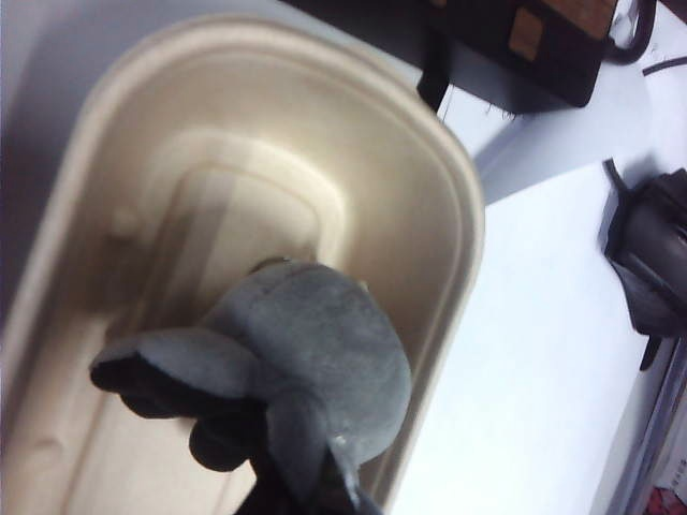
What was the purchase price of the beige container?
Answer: The photo cannot show this.
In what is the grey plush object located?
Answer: In the beige container.
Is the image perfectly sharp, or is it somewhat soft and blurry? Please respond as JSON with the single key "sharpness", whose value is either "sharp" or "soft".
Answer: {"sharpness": "soft"}
which is nearer, the white desk at x=537, y=355 or the point at x=306, y=370
Answer: point at x=306, y=370
